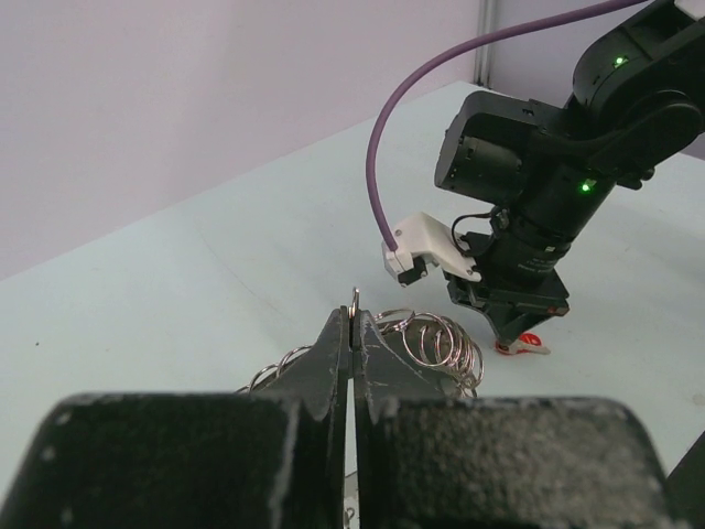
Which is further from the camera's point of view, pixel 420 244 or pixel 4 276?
pixel 4 276

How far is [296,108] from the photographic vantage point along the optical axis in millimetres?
771

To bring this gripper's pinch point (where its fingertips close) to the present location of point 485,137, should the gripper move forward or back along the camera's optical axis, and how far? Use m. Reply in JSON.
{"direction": "forward", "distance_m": 0.134}

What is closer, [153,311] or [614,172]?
[614,172]

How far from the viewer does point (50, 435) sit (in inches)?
1.30

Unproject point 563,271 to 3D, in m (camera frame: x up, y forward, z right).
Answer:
(-0.004, 0.523, 0.253)

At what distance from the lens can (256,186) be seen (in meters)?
0.735

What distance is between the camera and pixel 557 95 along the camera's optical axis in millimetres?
876

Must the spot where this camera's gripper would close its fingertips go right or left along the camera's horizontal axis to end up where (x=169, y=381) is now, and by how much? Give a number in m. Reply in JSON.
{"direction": "left", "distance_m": 0.202}

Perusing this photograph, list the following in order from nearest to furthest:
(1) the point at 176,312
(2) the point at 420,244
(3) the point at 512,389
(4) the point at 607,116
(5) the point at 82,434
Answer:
(5) the point at 82,434, (4) the point at 607,116, (2) the point at 420,244, (3) the point at 512,389, (1) the point at 176,312

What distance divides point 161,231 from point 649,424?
662 millimetres

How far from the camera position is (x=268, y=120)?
749mm

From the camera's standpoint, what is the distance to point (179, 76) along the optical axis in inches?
24.62

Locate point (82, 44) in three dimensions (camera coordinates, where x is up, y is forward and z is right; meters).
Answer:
(0.283, 0.540, -0.347)

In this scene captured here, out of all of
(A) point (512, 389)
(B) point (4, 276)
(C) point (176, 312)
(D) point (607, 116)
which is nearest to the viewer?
(D) point (607, 116)

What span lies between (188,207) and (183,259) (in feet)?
0.434

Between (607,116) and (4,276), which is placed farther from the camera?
(4,276)

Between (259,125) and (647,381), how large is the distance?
2.175ft

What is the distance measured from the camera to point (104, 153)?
61.9cm

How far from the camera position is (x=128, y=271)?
605mm

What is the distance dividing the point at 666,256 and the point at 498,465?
0.620m

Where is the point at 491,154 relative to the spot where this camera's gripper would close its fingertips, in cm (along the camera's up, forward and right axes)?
(9.3, 13.8, 9.3)

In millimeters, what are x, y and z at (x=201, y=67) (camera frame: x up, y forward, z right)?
(299, 638, -232)

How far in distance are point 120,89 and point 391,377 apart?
2.163ft

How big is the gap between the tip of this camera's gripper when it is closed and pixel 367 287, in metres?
0.393

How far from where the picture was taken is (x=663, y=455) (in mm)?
359

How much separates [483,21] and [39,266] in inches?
37.44
